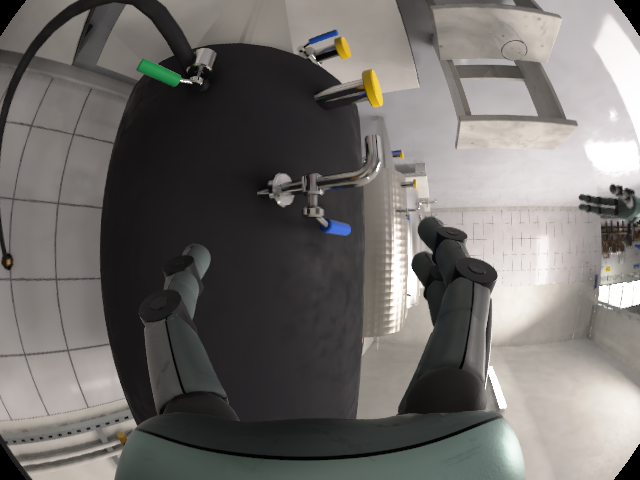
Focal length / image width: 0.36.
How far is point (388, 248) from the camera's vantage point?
1207mm

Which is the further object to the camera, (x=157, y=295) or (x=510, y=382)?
(x=510, y=382)

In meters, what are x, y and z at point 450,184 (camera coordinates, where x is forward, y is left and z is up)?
(2.567, -1.688, 0.718)

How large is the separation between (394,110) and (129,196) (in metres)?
1.379

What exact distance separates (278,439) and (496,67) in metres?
1.048

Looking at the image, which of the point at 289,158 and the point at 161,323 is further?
the point at 289,158

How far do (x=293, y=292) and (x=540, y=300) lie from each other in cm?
542.3

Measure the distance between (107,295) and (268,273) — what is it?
272 mm

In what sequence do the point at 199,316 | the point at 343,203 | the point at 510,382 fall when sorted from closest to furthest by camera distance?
the point at 199,316 → the point at 343,203 → the point at 510,382

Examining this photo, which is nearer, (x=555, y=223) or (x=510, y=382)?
(x=510, y=382)

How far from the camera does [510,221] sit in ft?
11.279

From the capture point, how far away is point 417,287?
2.298m

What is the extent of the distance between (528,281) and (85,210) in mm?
5882

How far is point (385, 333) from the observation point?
1.187 m

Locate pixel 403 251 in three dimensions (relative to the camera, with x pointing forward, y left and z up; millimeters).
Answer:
(1270, -486, -67)

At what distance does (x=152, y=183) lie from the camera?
0.730 ft

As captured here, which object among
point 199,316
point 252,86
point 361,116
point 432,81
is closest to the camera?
point 199,316

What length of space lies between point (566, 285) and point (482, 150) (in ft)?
14.057

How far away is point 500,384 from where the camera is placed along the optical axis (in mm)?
2173

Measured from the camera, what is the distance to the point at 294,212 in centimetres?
28.0

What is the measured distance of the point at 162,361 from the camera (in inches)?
1.89

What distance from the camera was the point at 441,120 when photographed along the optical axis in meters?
1.198

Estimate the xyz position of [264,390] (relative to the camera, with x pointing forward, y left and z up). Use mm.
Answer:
(246, 72, -195)
